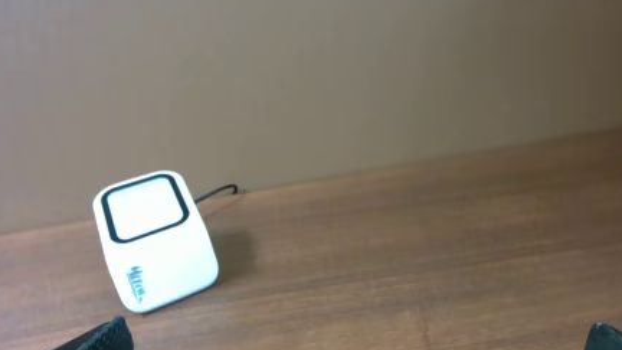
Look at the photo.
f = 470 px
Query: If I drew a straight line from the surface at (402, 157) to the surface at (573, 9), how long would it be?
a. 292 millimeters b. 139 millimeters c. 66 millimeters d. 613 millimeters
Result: a. 292 millimeters
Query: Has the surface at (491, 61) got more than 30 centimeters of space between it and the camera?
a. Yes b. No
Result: a. Yes
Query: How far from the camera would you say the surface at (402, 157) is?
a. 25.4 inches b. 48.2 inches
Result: a. 25.4 inches
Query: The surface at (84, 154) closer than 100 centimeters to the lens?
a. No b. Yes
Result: b. Yes
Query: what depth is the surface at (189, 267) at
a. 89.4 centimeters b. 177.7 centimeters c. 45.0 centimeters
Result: c. 45.0 centimeters
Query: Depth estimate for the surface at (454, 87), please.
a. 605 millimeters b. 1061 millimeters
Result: a. 605 millimeters
